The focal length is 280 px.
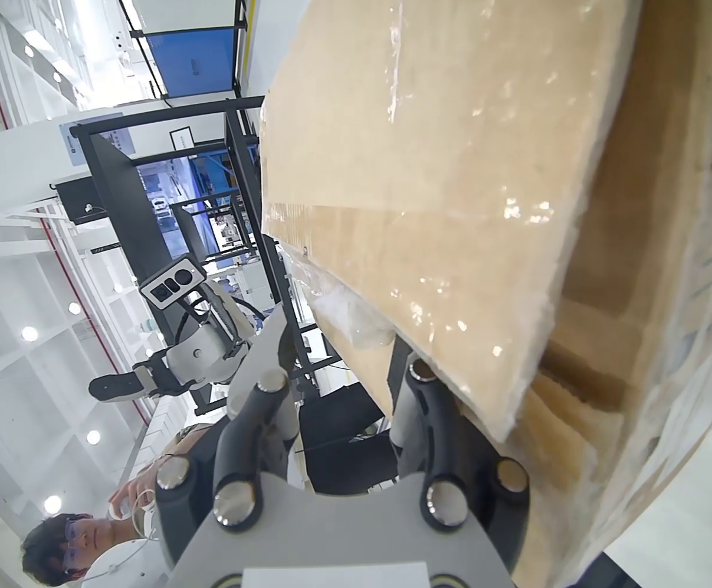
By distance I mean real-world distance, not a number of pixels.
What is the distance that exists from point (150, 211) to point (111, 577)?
88.9 centimetres

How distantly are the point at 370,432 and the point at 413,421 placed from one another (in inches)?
37.98

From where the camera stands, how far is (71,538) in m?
0.698

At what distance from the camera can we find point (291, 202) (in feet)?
0.612

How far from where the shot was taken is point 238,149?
2.248ft

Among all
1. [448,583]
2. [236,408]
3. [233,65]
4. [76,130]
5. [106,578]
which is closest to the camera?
[448,583]

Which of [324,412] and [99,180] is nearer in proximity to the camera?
[99,180]

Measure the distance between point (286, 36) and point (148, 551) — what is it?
243.9cm

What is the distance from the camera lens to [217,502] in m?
0.054

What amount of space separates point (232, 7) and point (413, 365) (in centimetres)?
326.2

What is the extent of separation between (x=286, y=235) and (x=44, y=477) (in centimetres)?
492.6

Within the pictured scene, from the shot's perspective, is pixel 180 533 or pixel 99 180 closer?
pixel 180 533

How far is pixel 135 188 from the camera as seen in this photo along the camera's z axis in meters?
0.813

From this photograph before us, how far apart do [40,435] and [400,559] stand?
5.078 m

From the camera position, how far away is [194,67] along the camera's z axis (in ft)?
8.948

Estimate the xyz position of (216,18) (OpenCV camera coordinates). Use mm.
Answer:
(-1157, -2272, 2192)

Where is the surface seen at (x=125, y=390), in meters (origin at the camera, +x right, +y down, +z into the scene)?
(-0.193, 0.082, 0.228)

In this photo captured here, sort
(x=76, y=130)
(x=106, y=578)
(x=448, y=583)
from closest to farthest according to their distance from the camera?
(x=448, y=583)
(x=106, y=578)
(x=76, y=130)

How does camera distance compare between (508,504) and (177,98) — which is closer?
(508,504)

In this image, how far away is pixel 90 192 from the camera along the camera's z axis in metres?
3.159

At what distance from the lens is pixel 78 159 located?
122.51 inches

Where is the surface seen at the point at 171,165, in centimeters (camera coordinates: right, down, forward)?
(-198.9, -135.7, 297.4)

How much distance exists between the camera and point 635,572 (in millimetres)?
213
